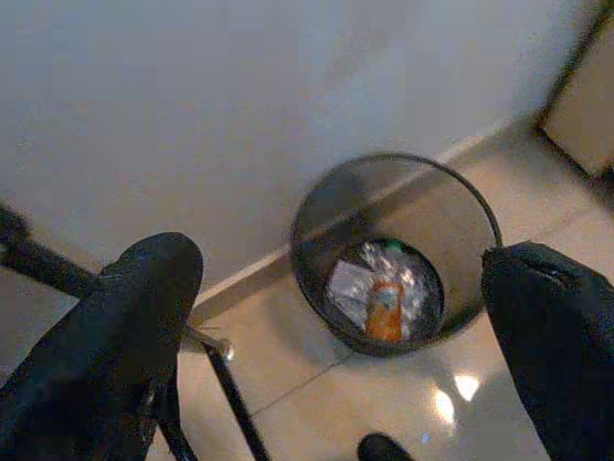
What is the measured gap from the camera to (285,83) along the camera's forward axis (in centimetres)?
40.9

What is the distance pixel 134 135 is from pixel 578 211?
735mm

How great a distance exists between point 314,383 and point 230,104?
481 mm

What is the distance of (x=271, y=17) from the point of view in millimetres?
342

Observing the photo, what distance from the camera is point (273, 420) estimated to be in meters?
0.700

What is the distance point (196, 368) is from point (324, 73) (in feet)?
1.627

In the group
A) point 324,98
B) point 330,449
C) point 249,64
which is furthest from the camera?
point 330,449

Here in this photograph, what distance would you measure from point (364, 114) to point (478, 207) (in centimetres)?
19.7

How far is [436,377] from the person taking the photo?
70.4 cm

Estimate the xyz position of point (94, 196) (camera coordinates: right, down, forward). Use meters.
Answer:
(-0.182, -0.029, 0.382)

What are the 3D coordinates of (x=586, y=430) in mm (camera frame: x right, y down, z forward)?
(43, 31, 70)

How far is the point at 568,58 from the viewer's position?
702 mm

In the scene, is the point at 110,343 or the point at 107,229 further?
the point at 107,229

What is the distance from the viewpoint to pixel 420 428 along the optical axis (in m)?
0.684

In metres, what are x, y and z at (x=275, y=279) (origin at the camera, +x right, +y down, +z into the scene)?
(-0.052, 0.081, 0.745)

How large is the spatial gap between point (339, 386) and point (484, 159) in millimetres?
468

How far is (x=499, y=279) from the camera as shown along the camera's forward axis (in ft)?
0.315

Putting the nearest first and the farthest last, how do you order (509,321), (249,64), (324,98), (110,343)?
(110,343)
(509,321)
(249,64)
(324,98)

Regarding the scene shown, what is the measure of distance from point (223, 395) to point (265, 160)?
0.397 metres

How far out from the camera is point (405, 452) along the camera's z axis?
2.196ft

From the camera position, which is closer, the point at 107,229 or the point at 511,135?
the point at 107,229

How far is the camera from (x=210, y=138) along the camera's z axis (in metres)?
0.414

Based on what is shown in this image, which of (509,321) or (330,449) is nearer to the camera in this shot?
(509,321)
